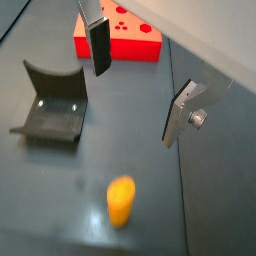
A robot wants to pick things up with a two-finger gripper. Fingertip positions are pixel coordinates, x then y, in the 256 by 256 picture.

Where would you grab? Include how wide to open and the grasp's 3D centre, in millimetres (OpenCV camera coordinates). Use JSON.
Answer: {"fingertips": [[100, 199], [139, 204]], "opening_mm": 52, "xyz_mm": [-6, 73, 206]}

